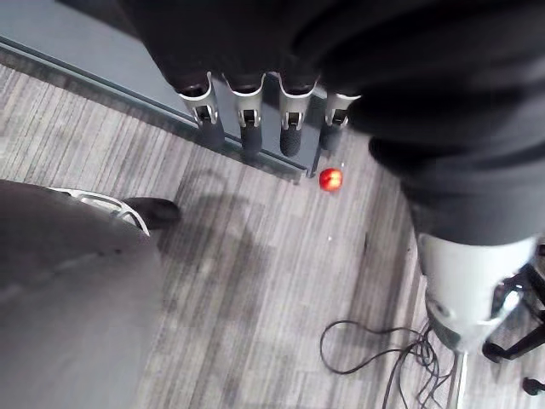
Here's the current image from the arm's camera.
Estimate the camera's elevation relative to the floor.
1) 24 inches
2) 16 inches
1
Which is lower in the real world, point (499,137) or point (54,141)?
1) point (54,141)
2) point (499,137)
1
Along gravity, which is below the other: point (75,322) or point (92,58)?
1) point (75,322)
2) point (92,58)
2
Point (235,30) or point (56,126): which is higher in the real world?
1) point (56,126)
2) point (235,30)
2
